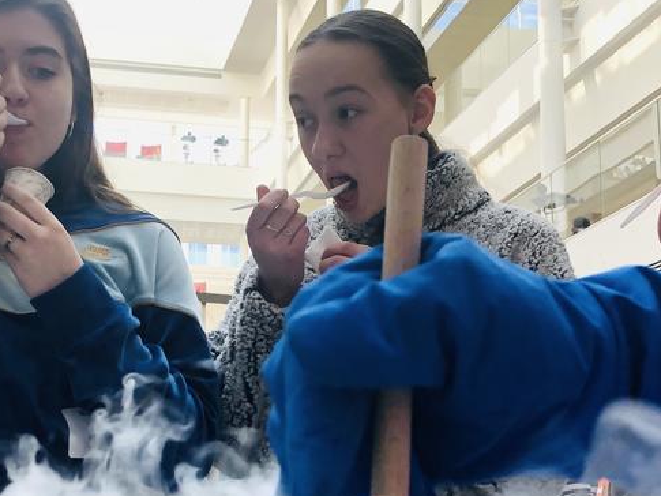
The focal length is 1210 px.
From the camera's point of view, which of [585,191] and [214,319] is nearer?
[585,191]

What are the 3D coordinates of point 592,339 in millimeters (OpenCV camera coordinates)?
(78, 28, 362)

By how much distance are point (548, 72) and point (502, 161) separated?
4.34 ft

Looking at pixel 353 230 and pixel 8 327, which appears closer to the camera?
pixel 8 327

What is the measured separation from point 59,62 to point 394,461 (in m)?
0.81

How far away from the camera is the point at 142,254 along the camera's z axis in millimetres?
1062

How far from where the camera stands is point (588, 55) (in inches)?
303

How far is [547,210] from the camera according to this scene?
6678 millimetres

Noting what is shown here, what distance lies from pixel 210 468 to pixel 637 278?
0.59 meters

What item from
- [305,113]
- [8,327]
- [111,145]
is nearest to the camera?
[8,327]

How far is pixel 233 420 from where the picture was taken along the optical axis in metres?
1.08

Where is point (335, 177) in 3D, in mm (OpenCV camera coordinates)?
(5, -68, 1204)

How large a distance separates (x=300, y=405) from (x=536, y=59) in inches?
316

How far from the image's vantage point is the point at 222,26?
17.0 m

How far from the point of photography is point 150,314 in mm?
1022

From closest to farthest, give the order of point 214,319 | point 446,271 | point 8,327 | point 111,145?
point 446,271, point 8,327, point 214,319, point 111,145

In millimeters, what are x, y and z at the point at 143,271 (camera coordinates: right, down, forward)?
(-163, 21, 1046)

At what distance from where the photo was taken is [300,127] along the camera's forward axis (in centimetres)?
123

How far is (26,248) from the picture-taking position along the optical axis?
890 mm

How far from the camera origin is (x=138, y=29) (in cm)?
1695

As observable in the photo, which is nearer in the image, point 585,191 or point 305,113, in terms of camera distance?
point 305,113

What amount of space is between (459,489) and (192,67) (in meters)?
16.5

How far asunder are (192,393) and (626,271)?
1.99 ft
